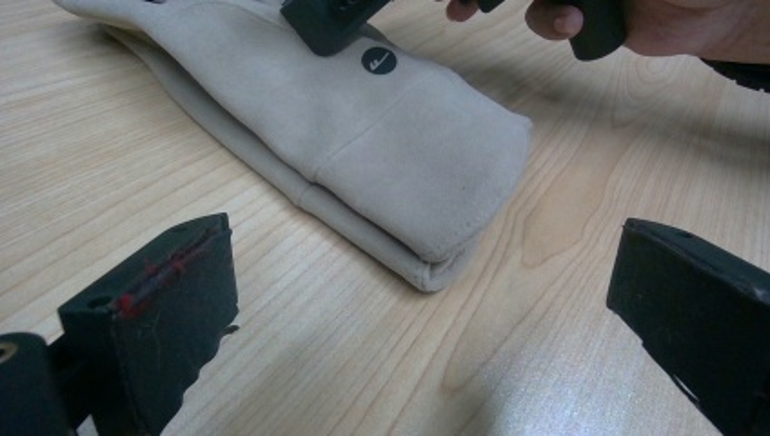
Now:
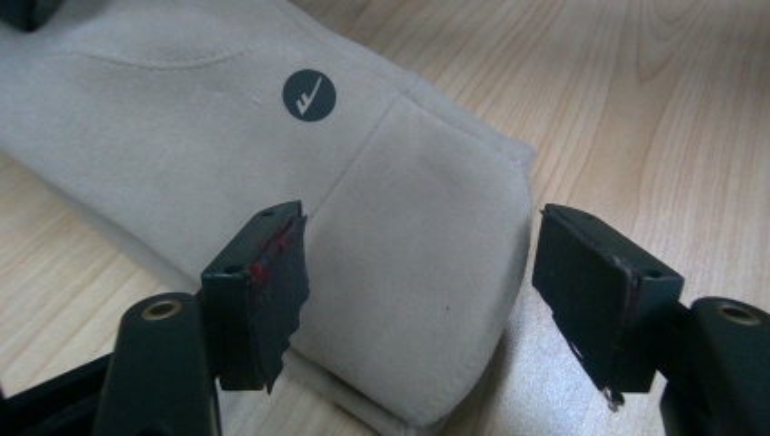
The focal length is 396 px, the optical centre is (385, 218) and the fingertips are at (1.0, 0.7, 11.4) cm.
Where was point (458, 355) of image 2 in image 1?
[470, 213]
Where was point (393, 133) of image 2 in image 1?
[432, 86]
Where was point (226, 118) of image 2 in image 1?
[321, 62]
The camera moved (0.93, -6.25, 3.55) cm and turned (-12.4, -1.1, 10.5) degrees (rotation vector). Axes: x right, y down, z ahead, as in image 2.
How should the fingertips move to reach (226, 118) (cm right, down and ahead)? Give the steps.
Match in image 1: (321, 62)
Lens distortion: small
With the camera's turn undone = (321, 62) rotated by (12.4, 1.1, -10.5) degrees = (283, -31)
Shift in y = -31 − 118 = -149 px
Pixels from centre = -31 − 218 = -249 px
Depth = (focal length × move down − pixels from centre × move ahead) / shift = (396 × (-6.25) − (-249) × 3.55) / (-149) = (-2475 − (-883.95)) / (-149) = -1591.05 / (-149) = 10.7 cm
Right of the camera = (x − centre x) × depth / focal length = (226 − 385) × 10.7 / 396 = -4.3 cm
Down from the camera = (y − centre y) × depth / focal length = (118 − 218) × 10.7 / 396 = -2.7 cm
Offset = (right, down, depth) − fingertips = (-4.3, -2.7, 10.7) − (1.0, 0.7, 11.4) = (-5.3, -3.4, -0.7) cm
Between the fingers? no
